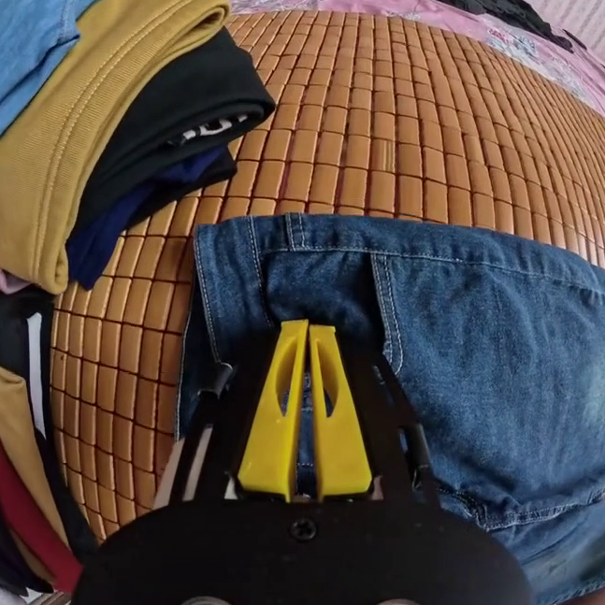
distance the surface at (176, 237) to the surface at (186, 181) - 0.050 meters.
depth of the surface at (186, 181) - 0.188 meters.
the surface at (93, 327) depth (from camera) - 0.203 meters.
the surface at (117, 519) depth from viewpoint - 0.166 meters.
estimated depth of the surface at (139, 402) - 0.187 meters.
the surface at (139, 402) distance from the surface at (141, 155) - 0.188 meters.
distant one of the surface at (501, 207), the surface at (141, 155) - The surface at (501, 207).
